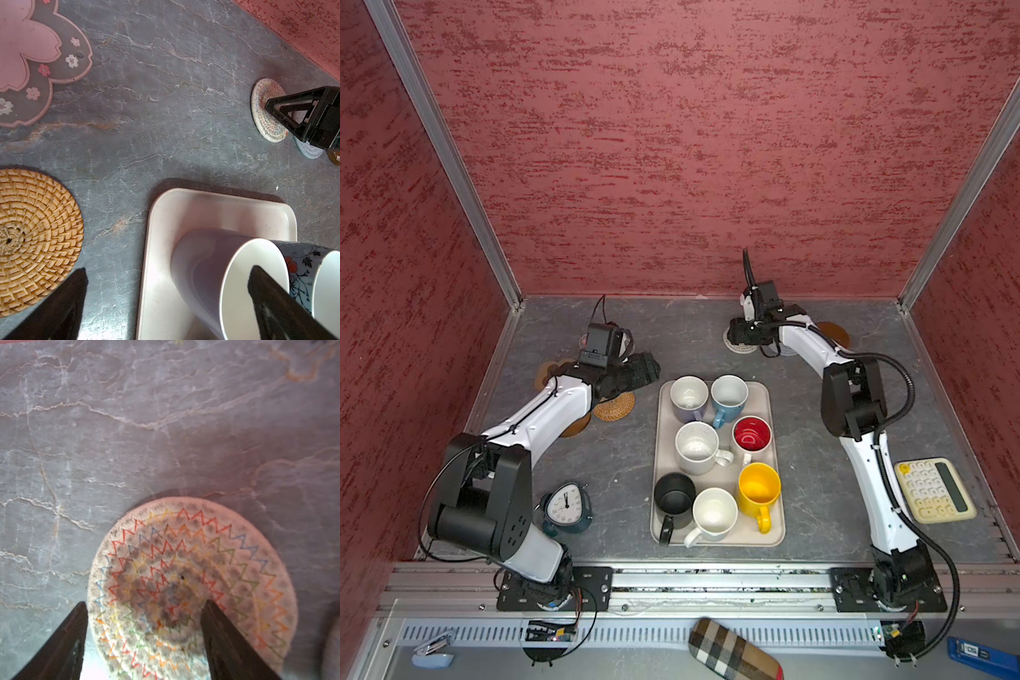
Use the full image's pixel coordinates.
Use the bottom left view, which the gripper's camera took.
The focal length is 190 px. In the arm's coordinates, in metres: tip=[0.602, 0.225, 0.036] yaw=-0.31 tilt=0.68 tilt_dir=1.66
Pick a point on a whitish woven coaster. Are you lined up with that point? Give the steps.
Whitish woven coaster: pixel (191, 557)
Going straight down, the gripper lands at: (145, 607)
Error right in the picture ~ 0.026 m
Error up in the picture ~ 0.025 m
Picture right, in the arm's axes = (cos(yaw), sin(yaw)) = (cos(-0.31), sin(-0.31)) = (0.952, -0.305)
Picture up, in the arm's axes = (-sin(yaw), cos(yaw)) = (0.305, 0.952)
Move = error right * picture right + error up * picture up = 0.026 * (0.952, -0.305) + 0.025 * (0.305, 0.952) = (0.032, 0.016) m
Target = tip + move = (0.602, 0.225) + (0.032, 0.016) = (0.634, 0.241) m
Length of the move = sqrt(0.032**2 + 0.016**2) = 0.036 m
Lined up (within 0.02 m)? 0.036 >= 0.02, so no
